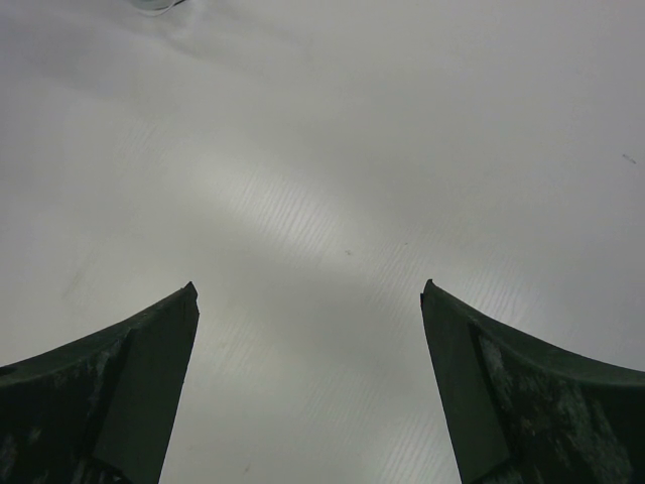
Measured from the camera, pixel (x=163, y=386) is 11.7cm away.
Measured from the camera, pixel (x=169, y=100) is 46.0cm away.
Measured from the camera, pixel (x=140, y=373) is 10.3cm away.
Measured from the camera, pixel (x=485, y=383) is 9.2cm away.
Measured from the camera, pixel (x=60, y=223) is 46.7cm away.
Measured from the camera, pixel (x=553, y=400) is 6.5cm away.
